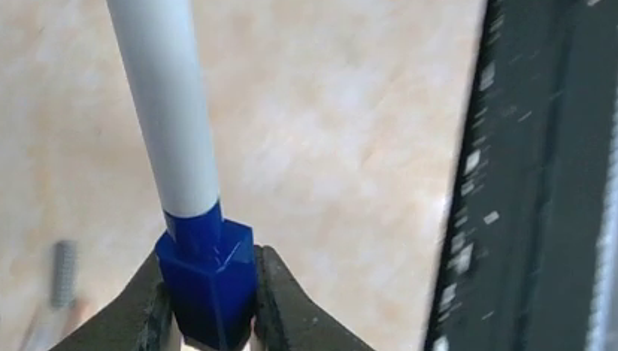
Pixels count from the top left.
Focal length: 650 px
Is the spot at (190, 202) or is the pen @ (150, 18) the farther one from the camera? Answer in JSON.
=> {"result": "spot at (190, 202)"}
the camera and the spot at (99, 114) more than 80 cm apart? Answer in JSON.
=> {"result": false}
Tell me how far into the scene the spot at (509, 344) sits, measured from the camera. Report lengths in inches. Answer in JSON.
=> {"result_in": 17.4}
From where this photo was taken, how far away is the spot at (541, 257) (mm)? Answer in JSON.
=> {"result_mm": 459}
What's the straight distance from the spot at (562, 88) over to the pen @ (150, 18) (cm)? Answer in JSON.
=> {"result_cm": 46.5}
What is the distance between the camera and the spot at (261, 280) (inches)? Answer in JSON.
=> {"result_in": 4.9}
